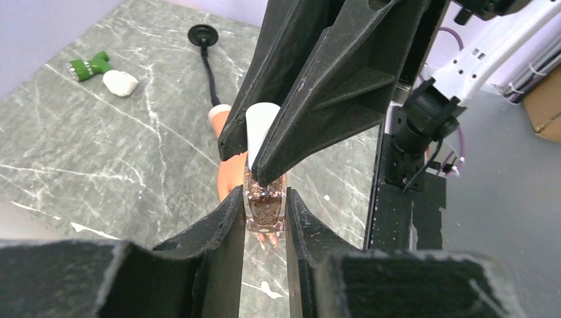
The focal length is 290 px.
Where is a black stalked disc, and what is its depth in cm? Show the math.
Position in the image: (201, 31)
Edges: (188, 35), (217, 35)
Apparent size = 217 - 188 = 29 px
Real size ≈ 6.4 cm
Depth = focal length * real size / apparent size = 290 * 6.4 / 29 = 64.0 cm
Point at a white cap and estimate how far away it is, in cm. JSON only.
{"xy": [262, 112], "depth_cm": 11.3}
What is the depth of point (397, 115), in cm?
60.1
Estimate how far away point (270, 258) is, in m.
0.423
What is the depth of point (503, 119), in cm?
64.2
